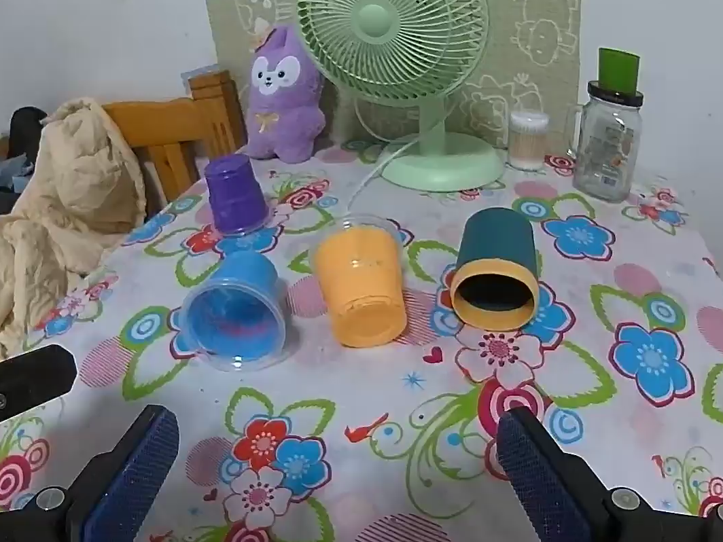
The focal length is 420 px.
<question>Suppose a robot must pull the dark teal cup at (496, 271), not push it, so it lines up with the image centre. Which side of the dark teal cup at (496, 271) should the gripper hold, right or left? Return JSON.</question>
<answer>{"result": "left"}</answer>
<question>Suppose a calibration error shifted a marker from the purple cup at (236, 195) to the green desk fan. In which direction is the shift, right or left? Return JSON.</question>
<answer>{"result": "right"}</answer>
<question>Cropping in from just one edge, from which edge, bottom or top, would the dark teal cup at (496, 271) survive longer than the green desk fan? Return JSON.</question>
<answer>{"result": "top"}</answer>
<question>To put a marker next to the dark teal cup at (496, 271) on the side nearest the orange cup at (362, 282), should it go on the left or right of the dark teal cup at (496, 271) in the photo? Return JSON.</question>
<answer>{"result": "left"}</answer>
